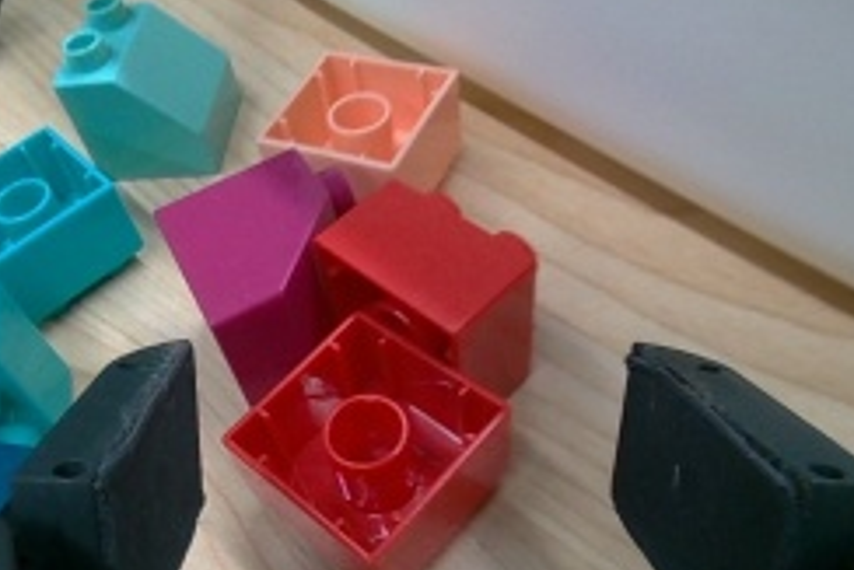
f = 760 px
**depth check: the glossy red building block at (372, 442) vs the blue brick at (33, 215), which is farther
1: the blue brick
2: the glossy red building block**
1

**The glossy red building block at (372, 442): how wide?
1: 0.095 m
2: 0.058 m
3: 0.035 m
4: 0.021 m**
3

